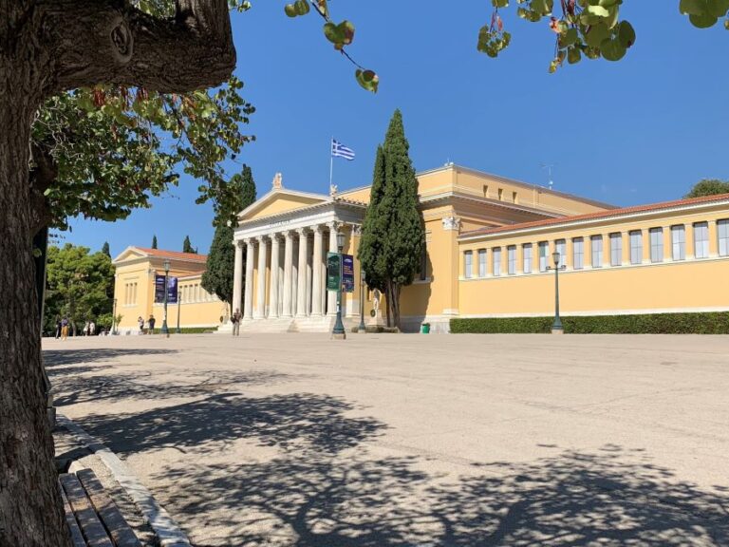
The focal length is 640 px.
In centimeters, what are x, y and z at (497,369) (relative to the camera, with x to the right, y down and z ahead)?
(257, 186, 1237)

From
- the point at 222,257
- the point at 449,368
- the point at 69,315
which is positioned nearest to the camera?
the point at 449,368

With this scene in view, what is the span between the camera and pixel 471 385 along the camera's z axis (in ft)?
33.0

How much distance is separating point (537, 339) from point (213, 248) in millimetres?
36896

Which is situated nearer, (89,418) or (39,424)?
(39,424)

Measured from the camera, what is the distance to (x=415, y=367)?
1323 centimetres

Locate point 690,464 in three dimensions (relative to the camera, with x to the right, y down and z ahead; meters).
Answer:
(2.58, 1.51, 5.11)

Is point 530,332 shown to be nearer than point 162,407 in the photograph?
No

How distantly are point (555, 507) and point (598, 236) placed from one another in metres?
34.1

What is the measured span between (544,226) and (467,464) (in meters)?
34.5

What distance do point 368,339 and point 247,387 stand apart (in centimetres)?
1842

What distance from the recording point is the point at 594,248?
1423 inches

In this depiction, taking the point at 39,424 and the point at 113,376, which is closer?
the point at 39,424

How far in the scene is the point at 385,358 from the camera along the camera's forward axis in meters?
15.7

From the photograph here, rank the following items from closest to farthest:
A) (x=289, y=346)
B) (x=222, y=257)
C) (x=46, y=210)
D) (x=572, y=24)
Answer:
(x=572, y=24) → (x=46, y=210) → (x=289, y=346) → (x=222, y=257)

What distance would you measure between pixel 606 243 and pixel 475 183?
11.5 meters

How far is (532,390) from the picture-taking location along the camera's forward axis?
9.35 metres

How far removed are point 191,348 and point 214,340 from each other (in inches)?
283

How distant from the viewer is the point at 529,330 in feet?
119

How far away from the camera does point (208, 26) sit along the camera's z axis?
3.10 meters

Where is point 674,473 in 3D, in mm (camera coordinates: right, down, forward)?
(2347, 1514, 4893)

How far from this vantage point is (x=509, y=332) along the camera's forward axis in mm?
36943

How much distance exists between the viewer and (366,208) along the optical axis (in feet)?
149
